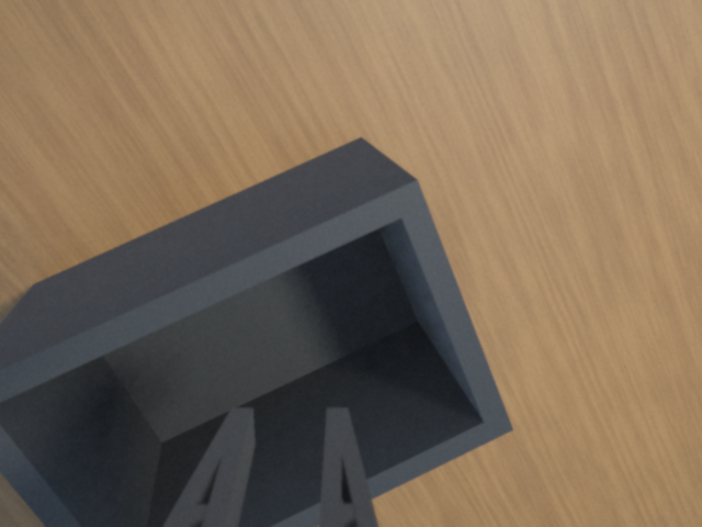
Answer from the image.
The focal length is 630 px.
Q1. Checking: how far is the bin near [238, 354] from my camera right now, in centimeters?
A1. 21.1 centimeters

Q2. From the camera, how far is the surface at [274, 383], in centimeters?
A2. 21.7 centimeters

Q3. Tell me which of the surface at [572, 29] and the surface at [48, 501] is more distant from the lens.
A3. the surface at [572, 29]

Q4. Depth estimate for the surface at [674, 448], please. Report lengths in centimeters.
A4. 26.4 centimeters

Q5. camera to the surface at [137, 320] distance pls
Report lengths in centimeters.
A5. 13.6 centimeters

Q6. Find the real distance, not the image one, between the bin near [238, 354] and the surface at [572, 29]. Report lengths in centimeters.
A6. 15.1 centimeters

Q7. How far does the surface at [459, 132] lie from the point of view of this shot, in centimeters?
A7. 20.2 centimeters

